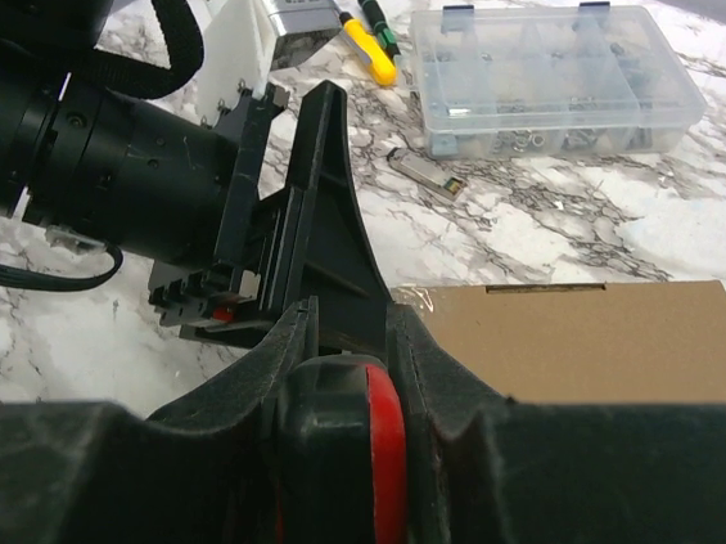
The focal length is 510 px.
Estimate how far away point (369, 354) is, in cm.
20.7
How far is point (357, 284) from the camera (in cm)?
20.9
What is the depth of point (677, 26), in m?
0.484
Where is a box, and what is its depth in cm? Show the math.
Position in the image: (585, 80)
Edge pixels: (415, 84), (688, 74)
Span in the image = √((688 − 415)² + (84 − 74)²) = 273 px
Real span ≈ 20.4 cm
Depth = focal length × real span ÷ span in the image = 510 × 20.4 ÷ 273 = 38.1 cm
